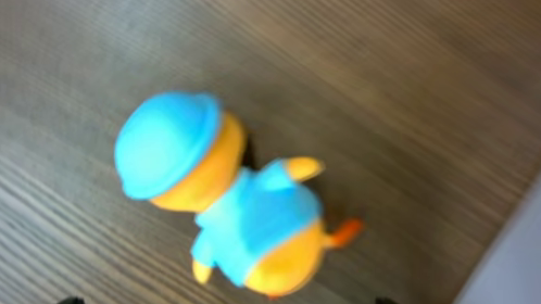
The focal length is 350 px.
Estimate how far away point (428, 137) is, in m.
0.17
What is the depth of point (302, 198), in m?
0.15
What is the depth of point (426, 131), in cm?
17.2
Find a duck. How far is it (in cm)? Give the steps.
Location: (263, 240)
Endpoints: (155, 95), (309, 282)
Size in the image = sqrt((309 - 155)**2 + (282 - 95)**2) = 242 px
Physical size ~ 10.1 cm
Depth = focal length * physical size / size in the image = 350 * 10.1 / 242 = 14.6 cm
